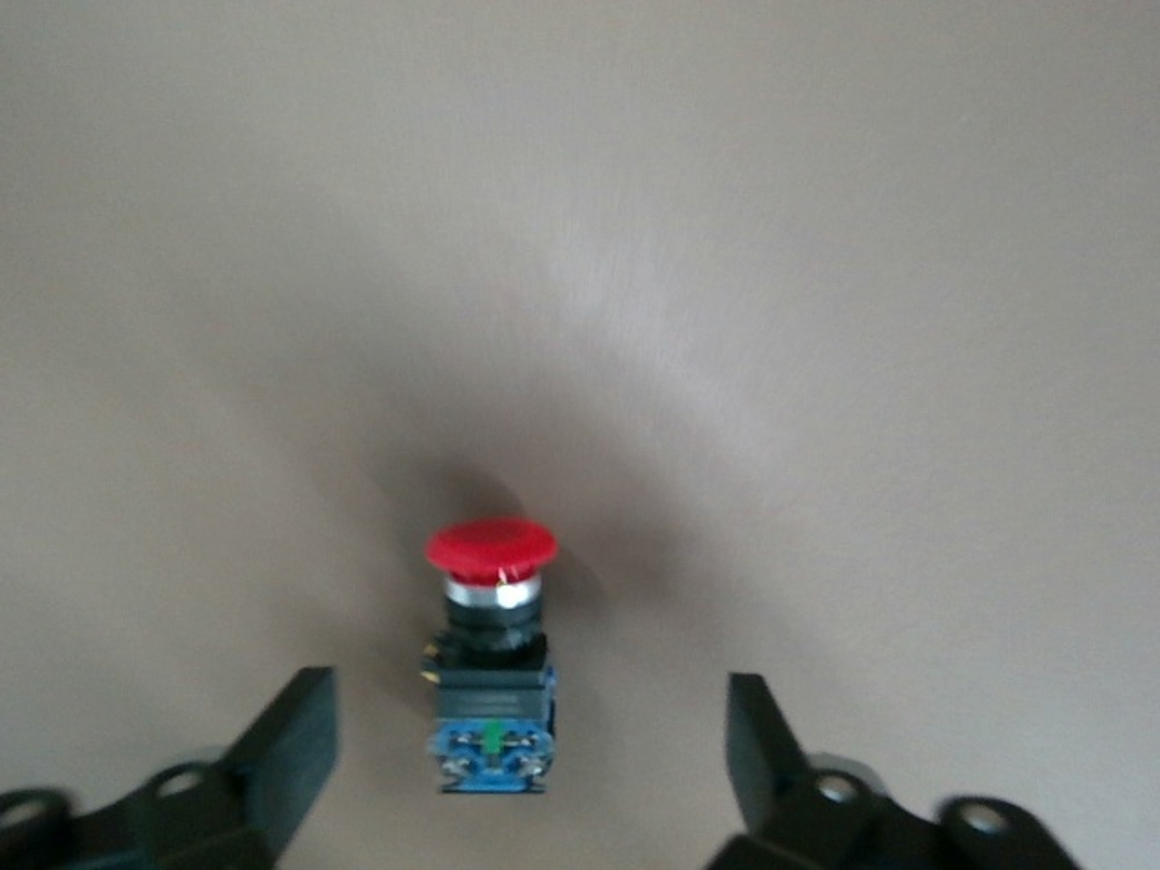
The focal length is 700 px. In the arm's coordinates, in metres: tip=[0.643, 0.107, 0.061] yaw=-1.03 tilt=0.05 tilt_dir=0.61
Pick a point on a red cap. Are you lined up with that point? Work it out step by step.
Red cap: at (504, 548)
Spot straight below the gripper: (550, 605)
Error right in the image ~ -0.012 m
Error up in the image ~ 0.025 m
Image right, in the arm's axes = (cos(yaw), sin(yaw)) = (cos(-1.03), sin(-1.03)) = (0.515, -0.857)
Image up, in the arm's axes = (-sin(yaw), cos(yaw)) = (0.857, 0.515)
Move = error right * image right + error up * image up = -0.012 * (0.515, -0.857) + 0.025 * (0.857, 0.515) = (0.015, 0.023) m
New position = tip + move = (0.643, 0.107) + (0.015, 0.023) = (0.658, 0.130) m
Distance to move = sqrt(0.015**2 + 0.023**2) = 0.027 m
Lined up (within 0.02 m)? 0.027 >= 0.02, so no
